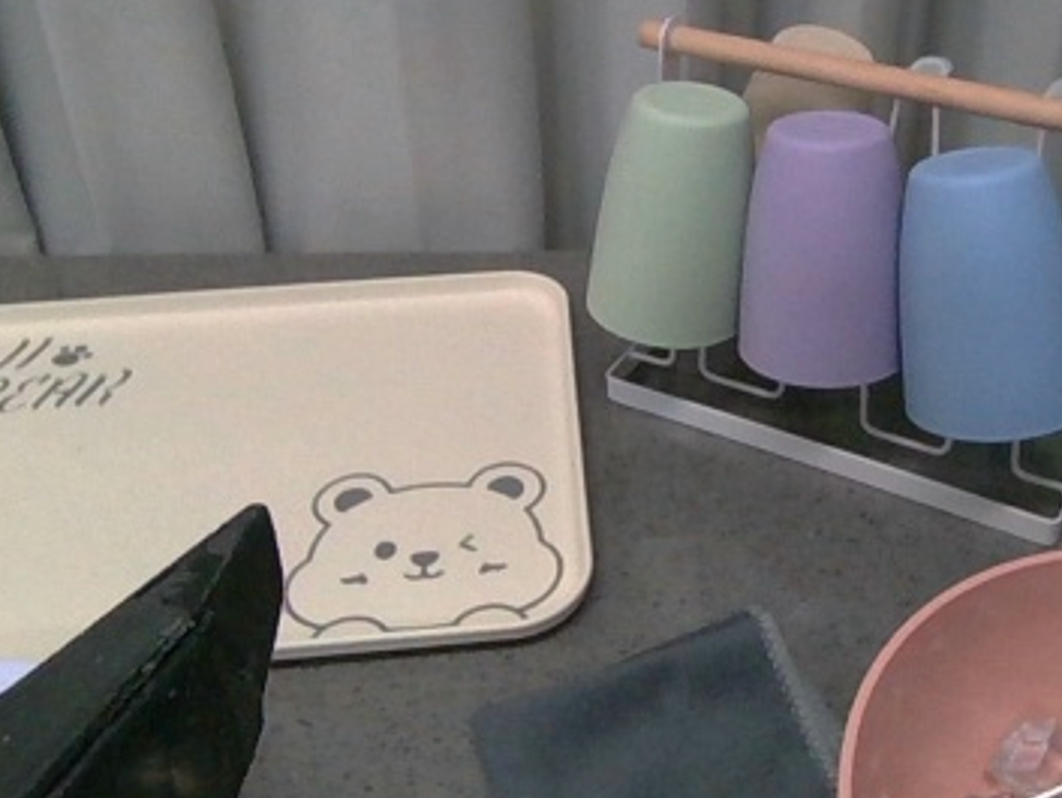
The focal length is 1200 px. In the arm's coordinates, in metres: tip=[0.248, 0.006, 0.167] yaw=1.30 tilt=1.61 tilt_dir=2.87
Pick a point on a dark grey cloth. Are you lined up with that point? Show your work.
Dark grey cloth: pixel (672, 793)
Where the gripper would land if it went straight down: below the picture
Gap right in the picture ≈ -0.011 m
Gap up in the picture ≈ 0.199 m
Picture right, in the arm's axes = (cos(yaw), sin(yaw)) = (cos(1.30), sin(1.30)) = (0.267, 0.964)
Picture up, in the arm's axes = (-sin(yaw), cos(yaw)) = (-0.964, 0.267)
Move = gap right × picture right + gap up × picture up = -0.011 × (0.267, 0.964) + 0.199 × (-0.964, 0.267) = (-0.195, 0.043) m
Goal = tip + move = (0.248, 0.006) + (-0.195, 0.043) = (0.053, 0.049) m
Distance to move = √((-0.195)² + 0.043²) = 0.200 m
Lined up (within 0.02 m)? 0.200 ≥ 0.02, so no
